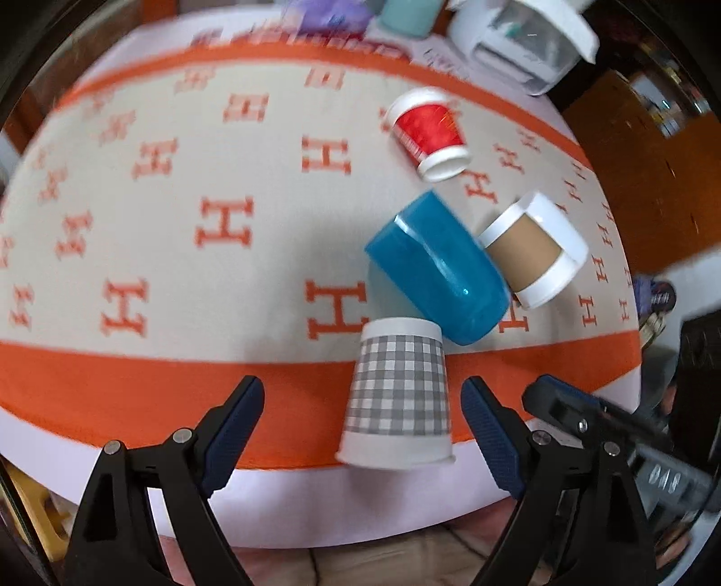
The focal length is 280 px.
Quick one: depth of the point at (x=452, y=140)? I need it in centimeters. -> 20.4cm.
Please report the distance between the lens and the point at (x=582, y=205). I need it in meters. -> 0.350m.
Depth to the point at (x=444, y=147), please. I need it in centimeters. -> 20.4cm.
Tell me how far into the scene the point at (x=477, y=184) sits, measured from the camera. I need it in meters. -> 0.273m.
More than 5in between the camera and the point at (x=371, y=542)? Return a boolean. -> True
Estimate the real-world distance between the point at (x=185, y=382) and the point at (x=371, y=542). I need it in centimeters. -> 19.7cm.
